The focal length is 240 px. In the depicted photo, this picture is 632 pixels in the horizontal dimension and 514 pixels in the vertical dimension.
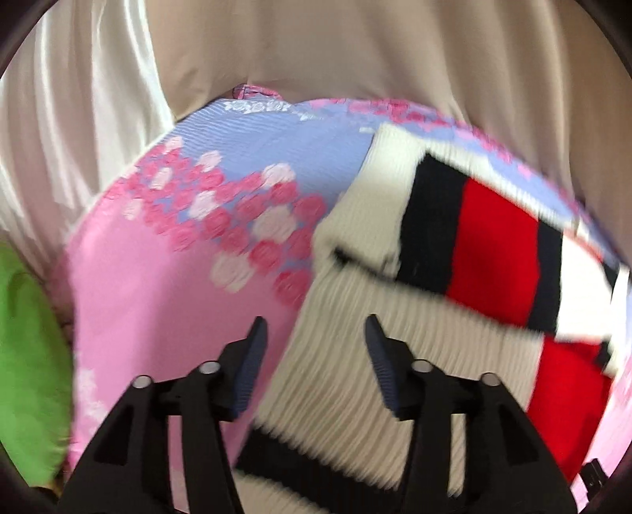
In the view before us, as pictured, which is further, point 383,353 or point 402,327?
point 402,327

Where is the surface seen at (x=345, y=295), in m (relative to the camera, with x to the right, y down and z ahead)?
(0.022, 0.027, 0.177)

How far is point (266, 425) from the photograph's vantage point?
13.9 cm

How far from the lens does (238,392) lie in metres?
0.07

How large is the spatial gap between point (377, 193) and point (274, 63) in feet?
0.99

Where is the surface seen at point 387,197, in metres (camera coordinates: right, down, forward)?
(0.066, -0.056, 0.211)

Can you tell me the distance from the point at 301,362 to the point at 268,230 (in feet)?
0.38

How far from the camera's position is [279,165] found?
0.25 m

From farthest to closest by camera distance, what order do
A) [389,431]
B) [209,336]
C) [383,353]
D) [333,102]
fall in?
[333,102] > [209,336] > [389,431] > [383,353]

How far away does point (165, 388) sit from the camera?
68 millimetres

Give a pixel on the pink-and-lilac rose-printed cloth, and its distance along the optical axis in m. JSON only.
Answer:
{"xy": [150, 300], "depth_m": 0.187}

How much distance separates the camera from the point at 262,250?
0.20 metres

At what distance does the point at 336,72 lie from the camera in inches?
11.63

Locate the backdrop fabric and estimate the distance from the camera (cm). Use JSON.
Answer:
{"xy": [355, 51], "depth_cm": 25.4}

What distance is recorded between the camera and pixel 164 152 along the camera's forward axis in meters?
0.29

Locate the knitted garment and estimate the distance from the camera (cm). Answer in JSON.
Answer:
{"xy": [461, 342], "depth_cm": 15.4}

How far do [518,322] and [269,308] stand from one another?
217 mm

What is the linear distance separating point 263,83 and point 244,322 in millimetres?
394

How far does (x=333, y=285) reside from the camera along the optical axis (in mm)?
181
